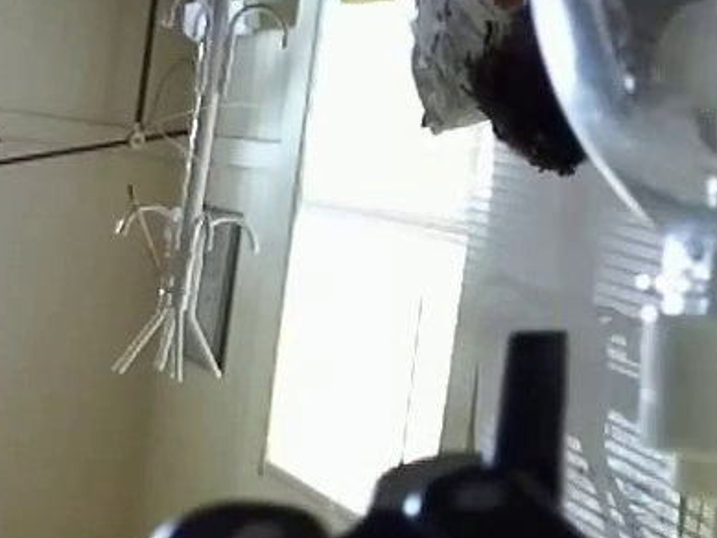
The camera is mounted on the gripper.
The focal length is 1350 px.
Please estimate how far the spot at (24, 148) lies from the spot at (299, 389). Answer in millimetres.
Between the spot at (24, 148) and the spot at (299, 389), the distance is 1262 millimetres.
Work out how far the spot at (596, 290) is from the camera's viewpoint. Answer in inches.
The distance from the camera to the spot at (596, 290) is 93.2 inches.
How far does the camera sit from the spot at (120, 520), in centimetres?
The spot at (120, 520) appears at a camera distance of 443.2 centimetres.
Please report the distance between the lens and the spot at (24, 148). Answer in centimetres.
The camera sees the spot at (24, 148) at a depth of 418.5 centimetres.
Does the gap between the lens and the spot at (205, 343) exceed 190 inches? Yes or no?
no
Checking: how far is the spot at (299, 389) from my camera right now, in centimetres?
Looking through the camera, the spot at (299, 389) is about 349.0 centimetres away.
